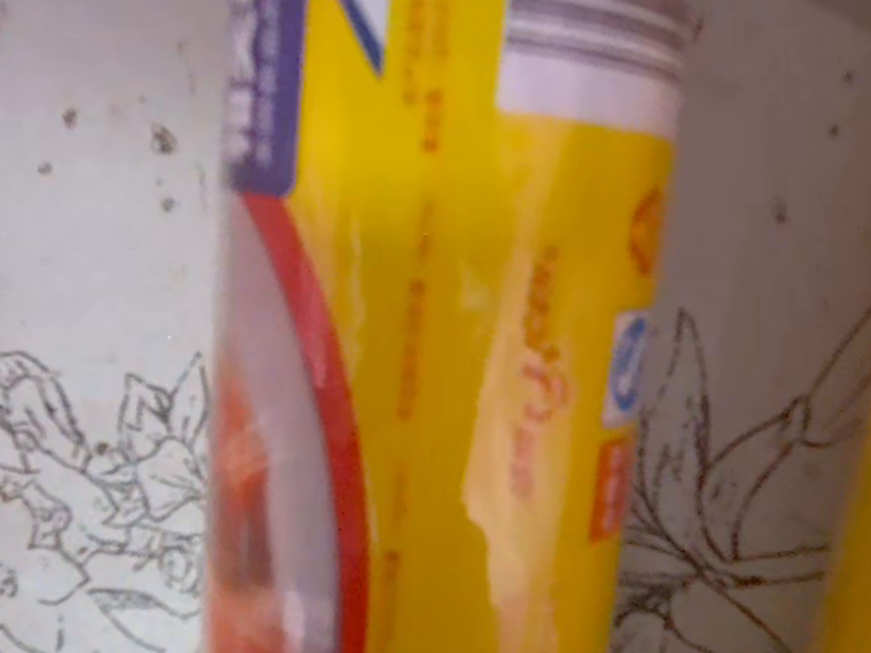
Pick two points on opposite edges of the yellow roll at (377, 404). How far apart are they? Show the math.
Physical size ~ 3.4 cm
Edge pixels: (217, 397), (634, 416)
Apparent size = sqrt((634 - 217)**2 + (416 - 397)**2) = 417 px
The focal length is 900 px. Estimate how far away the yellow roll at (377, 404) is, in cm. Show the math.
Depth = focal length * physical size / apparent size = 900 * 3.4 / 417 = 7.3 cm
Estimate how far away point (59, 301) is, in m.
0.11
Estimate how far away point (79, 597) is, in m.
0.12
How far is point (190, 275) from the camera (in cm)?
10.9
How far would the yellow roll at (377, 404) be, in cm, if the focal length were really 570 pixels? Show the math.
Depth = focal length * physical size / apparent size = 570 * 3.4 / 417 = 4.6 cm
